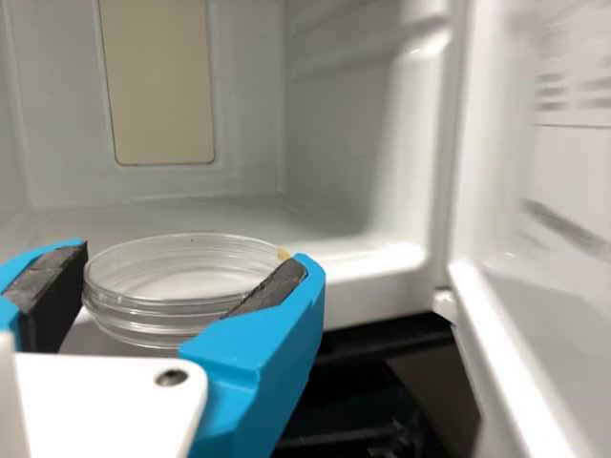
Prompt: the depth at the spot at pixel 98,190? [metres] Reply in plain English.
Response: The estimated depth of the spot at pixel 98,190 from the camera is 0.448 m.

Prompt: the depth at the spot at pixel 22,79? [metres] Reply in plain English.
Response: The estimated depth of the spot at pixel 22,79 from the camera is 0.406 m.

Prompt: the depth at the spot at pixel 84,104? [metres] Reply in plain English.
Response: The estimated depth of the spot at pixel 84,104 from the camera is 0.425 m.

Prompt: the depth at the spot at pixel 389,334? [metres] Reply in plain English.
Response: The estimated depth of the spot at pixel 389,334 from the camera is 0.256 m.

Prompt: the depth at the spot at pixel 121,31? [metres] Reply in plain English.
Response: The estimated depth of the spot at pixel 121,31 from the camera is 0.418 m.

